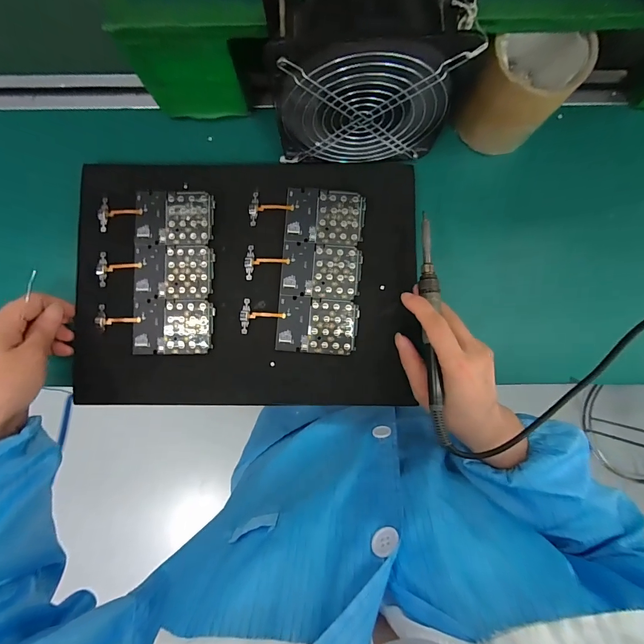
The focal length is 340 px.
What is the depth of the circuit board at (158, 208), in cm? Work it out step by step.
Edges: (97, 218), (213, 218)
Physical size ≈ 11.9 cm
Size in the image = 213 − 97 = 116 px
Distance from the camera = focal length × physical size ÷ size in the image = 340 × 11.9 ÷ 116 = 34.9 cm
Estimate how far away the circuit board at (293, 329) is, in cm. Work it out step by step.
Edges: (239, 319), (357, 329)
Physical size ≈ 11.9 cm
Size in the image = √((357 − 239)² + (329 − 319)²) = 118 px
Distance from the camera = focal length × physical size ÷ size in the image = 340 × 11.9 ÷ 118 = 34.3 cm
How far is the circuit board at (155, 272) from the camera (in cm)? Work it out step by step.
Edges: (95, 270), (213, 273)
Physical size ≈ 11.9 cm
Size in the image = √((213 − 95)² + (273 − 270)²) = 118 px
Distance from the camera = focal length × physical size ÷ size in the image = 340 × 11.9 ÷ 118 = 34.3 cm
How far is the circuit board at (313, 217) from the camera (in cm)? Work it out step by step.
Edges: (248, 211), (364, 220)
Physical size ≈ 11.9 cm
Size in the image = √((364 − 248)² + (220 − 211)²) = 116 px
Distance from the camera = focal length × physical size ÷ size in the image = 340 × 11.9 ÷ 116 = 34.9 cm
